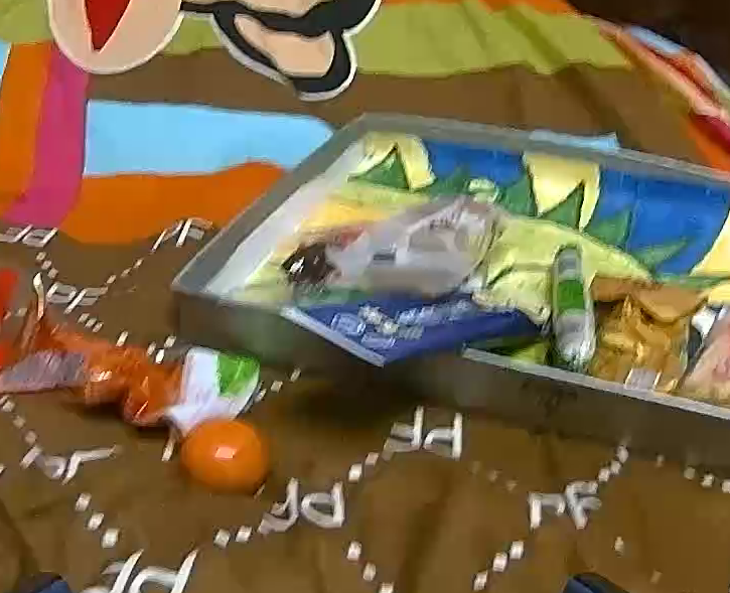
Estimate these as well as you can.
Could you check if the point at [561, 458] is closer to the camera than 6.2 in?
No.
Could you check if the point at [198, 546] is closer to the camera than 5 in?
No.
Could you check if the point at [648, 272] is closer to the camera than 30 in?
Yes.
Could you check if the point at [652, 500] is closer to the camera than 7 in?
No.
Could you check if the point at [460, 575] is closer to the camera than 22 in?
Yes.
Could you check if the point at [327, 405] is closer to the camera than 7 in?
No.
